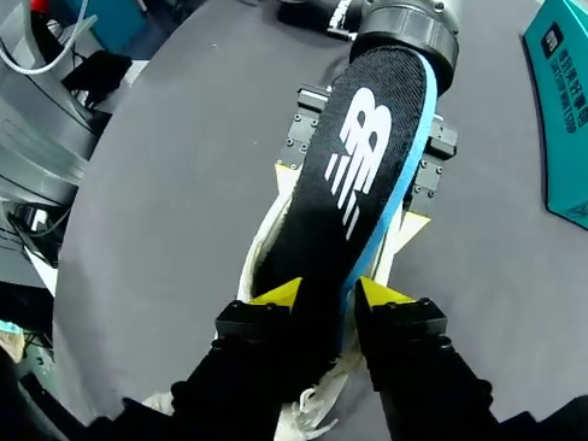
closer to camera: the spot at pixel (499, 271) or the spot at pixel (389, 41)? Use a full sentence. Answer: The nearer to the camera, of the spot at pixel (499, 271) and the spot at pixel (389, 41), is the spot at pixel (389, 41).
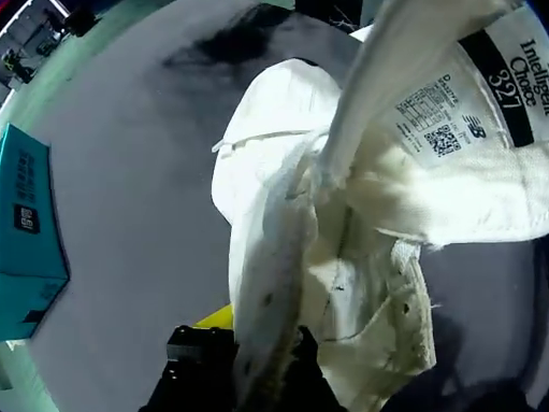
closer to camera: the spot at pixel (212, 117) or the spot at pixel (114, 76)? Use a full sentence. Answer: The nearer to the camera, of the spot at pixel (212, 117) and the spot at pixel (114, 76), is the spot at pixel (212, 117).
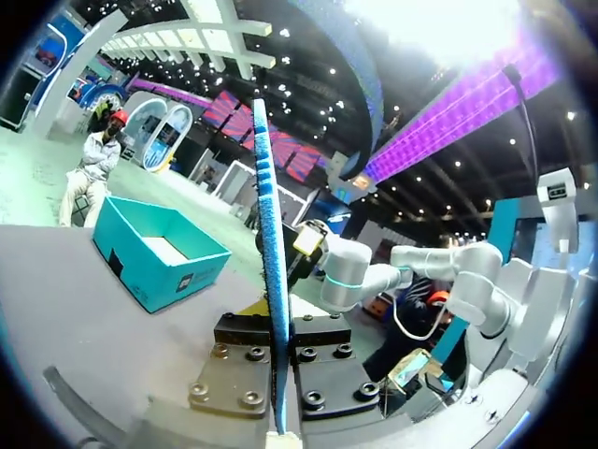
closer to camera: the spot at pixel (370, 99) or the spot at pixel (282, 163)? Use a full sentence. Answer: The nearer to the camera, of the spot at pixel (370, 99) and the spot at pixel (282, 163), is the spot at pixel (370, 99).
